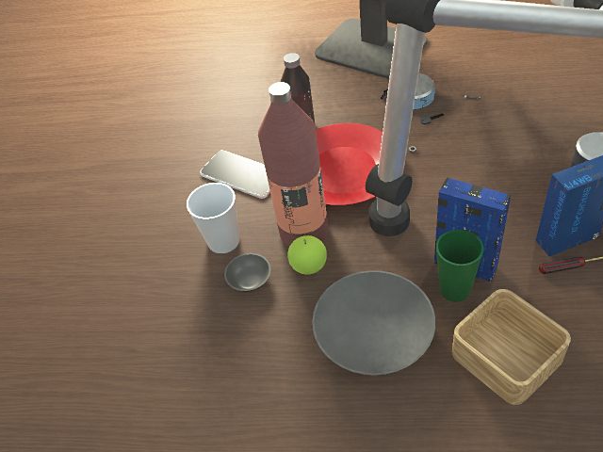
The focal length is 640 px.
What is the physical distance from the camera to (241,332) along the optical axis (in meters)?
1.021

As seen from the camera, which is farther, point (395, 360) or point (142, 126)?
point (142, 126)

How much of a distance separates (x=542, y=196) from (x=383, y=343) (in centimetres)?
40.8

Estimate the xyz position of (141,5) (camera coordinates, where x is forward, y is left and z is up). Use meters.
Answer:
(1.741, 0.435, 0.601)

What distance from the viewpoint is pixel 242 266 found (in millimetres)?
1099

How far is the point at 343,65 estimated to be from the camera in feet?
4.750

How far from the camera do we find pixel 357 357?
3.165 ft

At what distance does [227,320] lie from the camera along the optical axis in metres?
1.040

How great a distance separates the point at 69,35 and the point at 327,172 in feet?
2.943

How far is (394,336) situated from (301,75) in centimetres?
53.1

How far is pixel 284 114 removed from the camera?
3.036 feet

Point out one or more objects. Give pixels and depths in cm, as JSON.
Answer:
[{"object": "bin", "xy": [510, 346], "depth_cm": 95.1}, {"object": "bottle", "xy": [293, 168], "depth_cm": 97.2}, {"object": "box", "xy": [578, 204], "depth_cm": 97.0}, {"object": "cup", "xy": [220, 226], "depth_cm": 106.8}]

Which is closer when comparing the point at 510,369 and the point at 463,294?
the point at 510,369

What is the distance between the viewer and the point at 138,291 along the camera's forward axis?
109.9 centimetres

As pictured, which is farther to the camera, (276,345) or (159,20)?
(159,20)

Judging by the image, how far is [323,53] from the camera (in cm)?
147.7

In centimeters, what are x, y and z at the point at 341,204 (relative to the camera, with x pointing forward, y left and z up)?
(114.4, -7.1, 3.8)

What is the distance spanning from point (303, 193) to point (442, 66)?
0.578 meters
